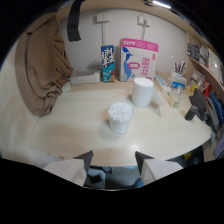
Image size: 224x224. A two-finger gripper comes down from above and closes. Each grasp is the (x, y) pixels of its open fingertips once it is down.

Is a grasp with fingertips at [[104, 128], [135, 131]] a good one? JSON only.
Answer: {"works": false, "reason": "slips"}

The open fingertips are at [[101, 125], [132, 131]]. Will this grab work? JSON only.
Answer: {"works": false, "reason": "slips"}

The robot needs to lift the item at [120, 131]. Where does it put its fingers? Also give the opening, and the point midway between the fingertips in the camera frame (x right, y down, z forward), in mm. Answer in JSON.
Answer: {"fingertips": [[106, 114], [134, 116]], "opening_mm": 90, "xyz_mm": [27, 10, 272]}

